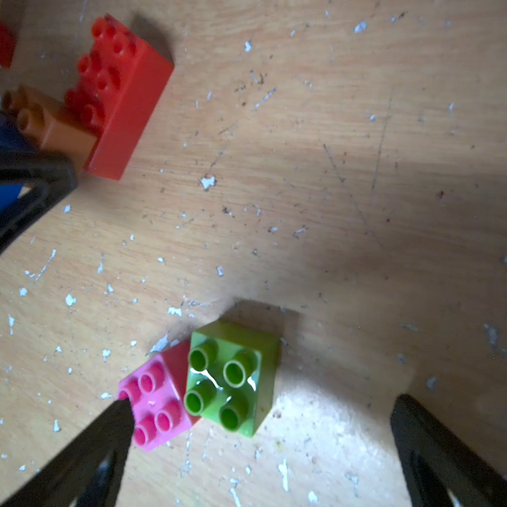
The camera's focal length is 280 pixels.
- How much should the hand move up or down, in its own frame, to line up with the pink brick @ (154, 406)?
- down: 0.024 meters
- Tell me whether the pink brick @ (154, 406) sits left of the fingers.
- yes
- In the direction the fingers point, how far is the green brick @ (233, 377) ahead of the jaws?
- approx. 0.011 meters
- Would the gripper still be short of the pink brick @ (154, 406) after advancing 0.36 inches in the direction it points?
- yes
